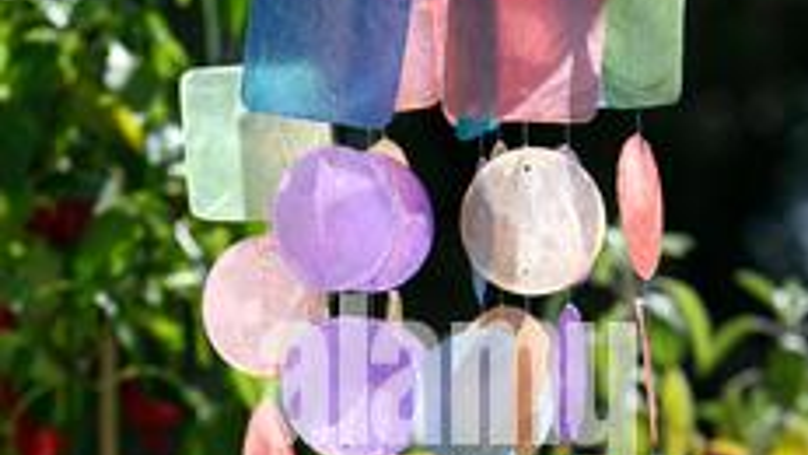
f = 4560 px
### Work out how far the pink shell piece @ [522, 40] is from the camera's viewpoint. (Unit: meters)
~1.44 m.

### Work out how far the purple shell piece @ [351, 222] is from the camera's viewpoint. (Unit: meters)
~1.44 m.

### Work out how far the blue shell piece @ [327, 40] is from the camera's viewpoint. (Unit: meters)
~1.44 m.

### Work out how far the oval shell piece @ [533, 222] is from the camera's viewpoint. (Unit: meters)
~1.44 m.

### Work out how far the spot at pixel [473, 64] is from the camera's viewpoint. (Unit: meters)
~1.45 m.

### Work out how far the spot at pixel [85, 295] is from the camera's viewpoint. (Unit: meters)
~1.92 m.

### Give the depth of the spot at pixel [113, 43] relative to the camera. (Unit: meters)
~1.94 m.

